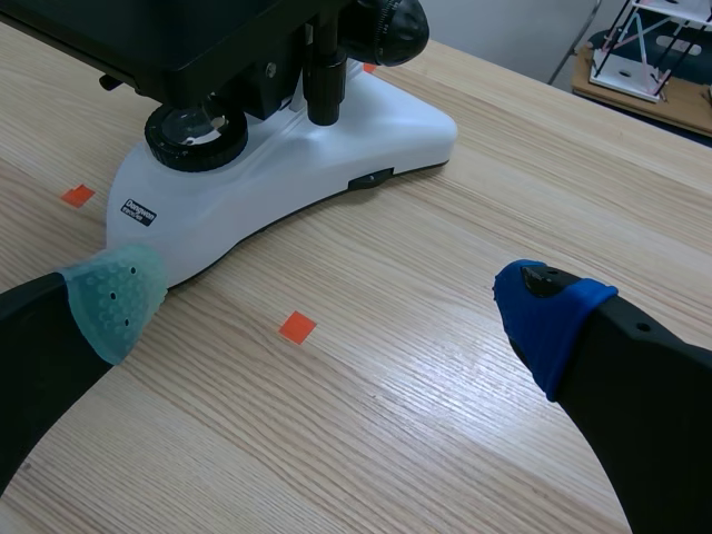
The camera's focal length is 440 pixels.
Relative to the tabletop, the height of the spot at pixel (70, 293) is 20 cm.
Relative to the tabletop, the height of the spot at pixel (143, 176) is 6 cm.
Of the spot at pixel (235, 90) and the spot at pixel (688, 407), the spot at pixel (688, 407) is higher.
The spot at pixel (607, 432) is 20 cm above the tabletop.
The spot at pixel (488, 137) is 0 cm above the tabletop.
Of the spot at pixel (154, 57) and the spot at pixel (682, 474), the spot at pixel (154, 57) is lower.
